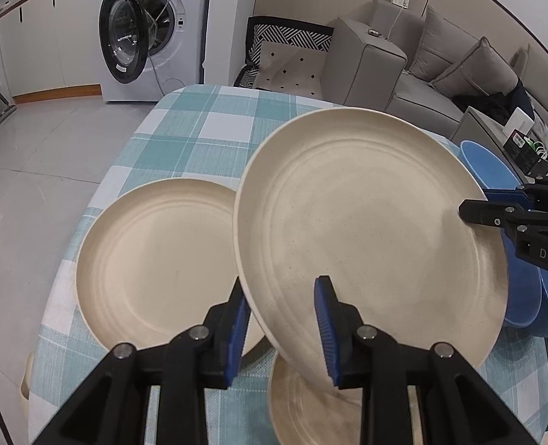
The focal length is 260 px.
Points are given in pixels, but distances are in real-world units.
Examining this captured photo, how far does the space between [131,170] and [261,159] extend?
0.239m

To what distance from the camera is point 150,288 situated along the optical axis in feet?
0.707

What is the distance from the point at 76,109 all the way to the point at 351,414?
180.9 cm

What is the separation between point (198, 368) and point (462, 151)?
416 mm

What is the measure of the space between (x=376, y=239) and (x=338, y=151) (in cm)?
6.7

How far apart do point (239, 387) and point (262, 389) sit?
0.019 meters

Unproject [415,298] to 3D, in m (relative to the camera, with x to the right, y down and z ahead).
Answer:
(0.098, 0.054, 0.155)

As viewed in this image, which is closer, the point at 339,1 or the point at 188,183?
the point at 188,183

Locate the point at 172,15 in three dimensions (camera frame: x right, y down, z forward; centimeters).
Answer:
(-46.3, -91.2, 80.3)

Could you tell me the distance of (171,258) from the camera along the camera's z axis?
0.772 feet

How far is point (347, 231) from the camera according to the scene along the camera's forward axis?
164 mm

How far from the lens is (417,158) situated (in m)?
0.184

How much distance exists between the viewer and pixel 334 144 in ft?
0.579

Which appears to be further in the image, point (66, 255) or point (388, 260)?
point (66, 255)

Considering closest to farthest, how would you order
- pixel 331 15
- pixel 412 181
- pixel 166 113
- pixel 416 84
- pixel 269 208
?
pixel 269 208, pixel 412 181, pixel 166 113, pixel 416 84, pixel 331 15

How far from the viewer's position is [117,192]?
274 mm

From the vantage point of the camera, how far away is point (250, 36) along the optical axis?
129.9cm

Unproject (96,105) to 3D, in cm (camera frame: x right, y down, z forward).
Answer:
(-107.4, -68.8, 115.6)

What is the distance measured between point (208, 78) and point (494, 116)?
4.830 ft

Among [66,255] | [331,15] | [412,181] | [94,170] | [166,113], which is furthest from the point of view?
[331,15]

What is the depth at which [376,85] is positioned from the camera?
0.852 metres

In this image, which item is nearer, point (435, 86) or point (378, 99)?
point (378, 99)

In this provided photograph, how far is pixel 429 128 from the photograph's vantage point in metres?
0.938
